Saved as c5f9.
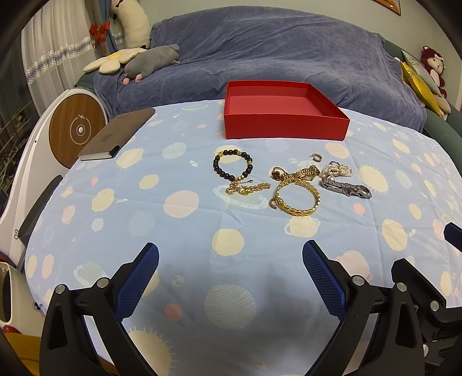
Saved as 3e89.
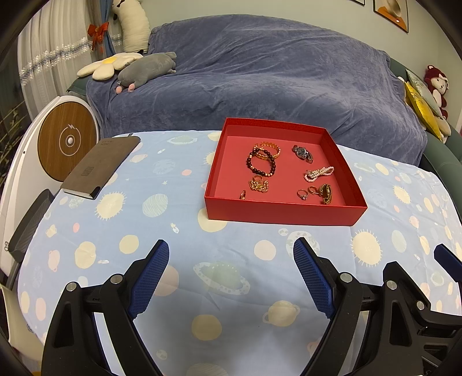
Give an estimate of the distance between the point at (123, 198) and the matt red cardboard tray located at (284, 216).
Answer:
About 28.0 cm
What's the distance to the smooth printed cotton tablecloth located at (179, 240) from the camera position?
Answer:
About 23.9 cm
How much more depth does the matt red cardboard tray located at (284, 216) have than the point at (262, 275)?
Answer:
About 3.2 cm
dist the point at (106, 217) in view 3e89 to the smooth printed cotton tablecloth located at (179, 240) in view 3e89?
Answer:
About 15.2 cm
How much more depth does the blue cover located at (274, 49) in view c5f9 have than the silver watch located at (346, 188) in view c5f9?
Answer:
About 65.2 cm
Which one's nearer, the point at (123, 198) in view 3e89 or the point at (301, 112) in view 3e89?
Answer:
The point at (123, 198) in view 3e89
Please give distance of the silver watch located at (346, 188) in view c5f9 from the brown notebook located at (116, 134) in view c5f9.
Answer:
About 49.1 cm
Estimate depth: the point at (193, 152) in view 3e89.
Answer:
About 37.3 cm
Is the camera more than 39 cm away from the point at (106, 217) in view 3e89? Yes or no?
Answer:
No
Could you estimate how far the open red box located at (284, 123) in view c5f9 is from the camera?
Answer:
About 28.5 cm
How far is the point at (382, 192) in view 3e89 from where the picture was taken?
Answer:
About 29.5 cm
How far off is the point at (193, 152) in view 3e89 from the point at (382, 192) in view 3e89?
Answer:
About 43.2 cm
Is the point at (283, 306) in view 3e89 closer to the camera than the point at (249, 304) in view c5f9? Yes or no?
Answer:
No
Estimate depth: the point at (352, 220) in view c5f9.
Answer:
About 19.2 cm
